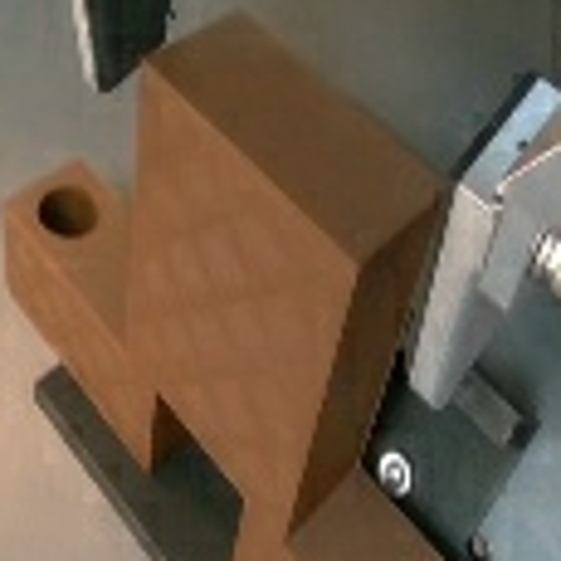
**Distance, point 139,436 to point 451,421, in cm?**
8.9 centimeters

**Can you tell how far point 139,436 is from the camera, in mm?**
217 millimeters

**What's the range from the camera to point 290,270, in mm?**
149 millimeters

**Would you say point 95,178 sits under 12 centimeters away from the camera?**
No

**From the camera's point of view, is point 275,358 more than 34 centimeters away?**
No

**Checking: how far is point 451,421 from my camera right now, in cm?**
21.5 centimeters

